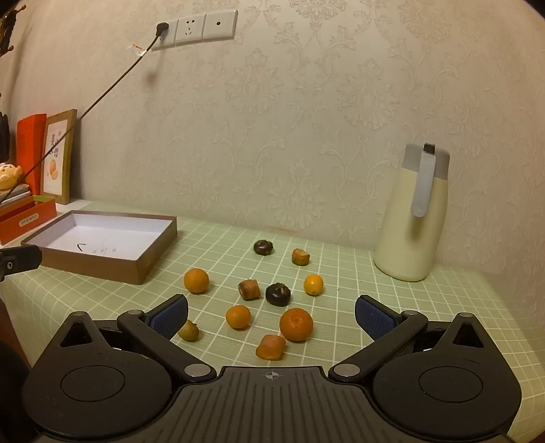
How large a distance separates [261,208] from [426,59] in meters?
0.569

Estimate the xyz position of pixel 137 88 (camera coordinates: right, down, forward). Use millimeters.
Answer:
(-405, -432, 587)

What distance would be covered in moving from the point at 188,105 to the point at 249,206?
32.0cm

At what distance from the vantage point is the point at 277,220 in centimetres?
64.2

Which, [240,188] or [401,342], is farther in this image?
[240,188]

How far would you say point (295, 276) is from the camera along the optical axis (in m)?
0.460

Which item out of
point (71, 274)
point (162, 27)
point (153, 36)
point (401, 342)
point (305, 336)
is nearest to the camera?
point (401, 342)

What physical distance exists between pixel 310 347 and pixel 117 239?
473 mm

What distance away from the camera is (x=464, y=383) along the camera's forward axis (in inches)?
1.62

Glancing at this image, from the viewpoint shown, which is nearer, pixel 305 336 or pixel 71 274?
pixel 305 336

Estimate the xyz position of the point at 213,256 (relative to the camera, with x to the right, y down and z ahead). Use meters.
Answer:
(-0.120, 0.044, 0.499)

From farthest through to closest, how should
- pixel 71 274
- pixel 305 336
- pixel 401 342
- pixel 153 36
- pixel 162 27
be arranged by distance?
pixel 153 36, pixel 162 27, pixel 71 274, pixel 305 336, pixel 401 342

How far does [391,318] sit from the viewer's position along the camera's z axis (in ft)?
0.312

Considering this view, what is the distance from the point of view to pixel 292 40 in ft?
1.543

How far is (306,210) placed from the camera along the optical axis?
24.26 inches

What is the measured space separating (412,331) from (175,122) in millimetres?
702

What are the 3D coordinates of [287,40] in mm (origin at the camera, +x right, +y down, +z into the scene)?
(34, -455, 472)

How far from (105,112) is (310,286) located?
2.674 ft

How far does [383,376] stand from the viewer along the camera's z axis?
5.2 centimetres

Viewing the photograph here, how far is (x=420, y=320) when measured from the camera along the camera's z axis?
79 mm

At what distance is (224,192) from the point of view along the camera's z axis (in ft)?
2.119

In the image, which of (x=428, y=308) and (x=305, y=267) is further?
(x=305, y=267)

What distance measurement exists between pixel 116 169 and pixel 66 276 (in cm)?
47.1
